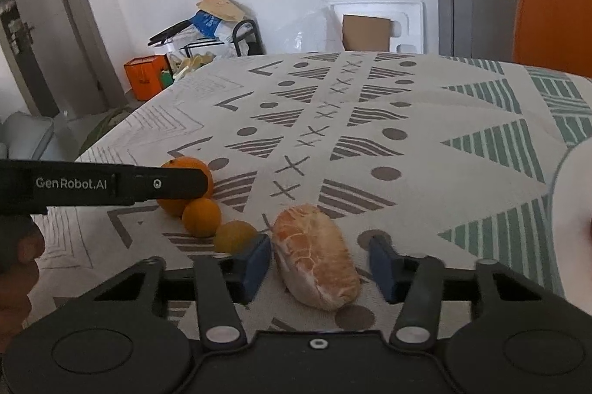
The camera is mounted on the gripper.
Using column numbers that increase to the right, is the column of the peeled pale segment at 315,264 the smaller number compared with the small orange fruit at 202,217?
No.
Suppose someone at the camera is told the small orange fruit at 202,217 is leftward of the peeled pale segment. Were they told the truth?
Yes.
